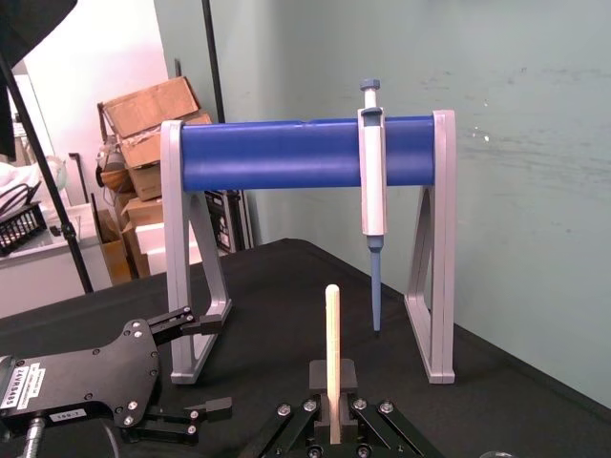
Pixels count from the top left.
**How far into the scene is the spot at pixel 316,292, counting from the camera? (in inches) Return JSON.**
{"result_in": 23.2}

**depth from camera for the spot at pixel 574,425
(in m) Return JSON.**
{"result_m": 0.345}

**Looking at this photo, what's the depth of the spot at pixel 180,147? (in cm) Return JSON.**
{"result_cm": 38.2}

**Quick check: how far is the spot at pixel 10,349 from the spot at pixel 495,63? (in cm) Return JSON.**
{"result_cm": 84.9}

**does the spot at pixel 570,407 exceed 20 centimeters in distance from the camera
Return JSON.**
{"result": true}

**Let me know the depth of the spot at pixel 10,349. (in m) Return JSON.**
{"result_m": 0.492}

